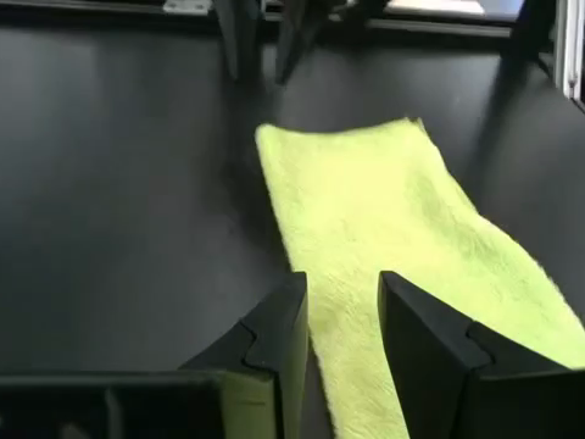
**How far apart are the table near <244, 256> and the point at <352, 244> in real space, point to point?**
approx. 2.7 inches

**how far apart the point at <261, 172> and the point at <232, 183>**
approx. 1.0 inches

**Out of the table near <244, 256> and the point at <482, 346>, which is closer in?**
the point at <482, 346>

